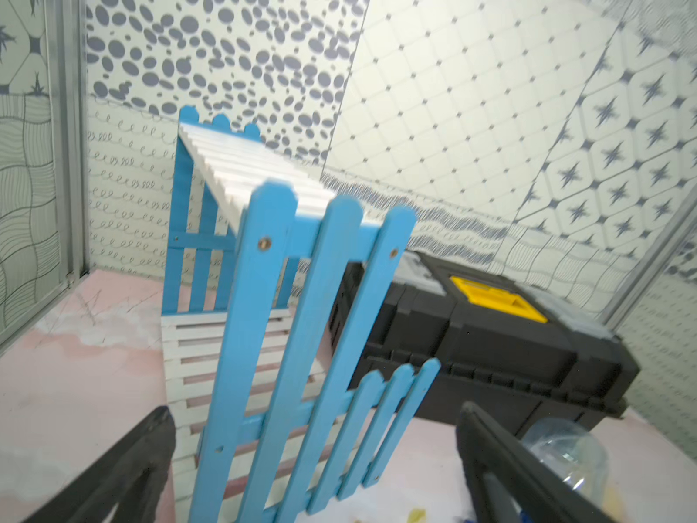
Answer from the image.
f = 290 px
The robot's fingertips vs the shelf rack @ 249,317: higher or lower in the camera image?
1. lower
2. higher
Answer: 1. lower
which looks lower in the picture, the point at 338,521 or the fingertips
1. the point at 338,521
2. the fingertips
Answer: 1. the point at 338,521
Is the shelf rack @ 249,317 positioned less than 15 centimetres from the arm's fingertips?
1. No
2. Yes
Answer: 2. Yes
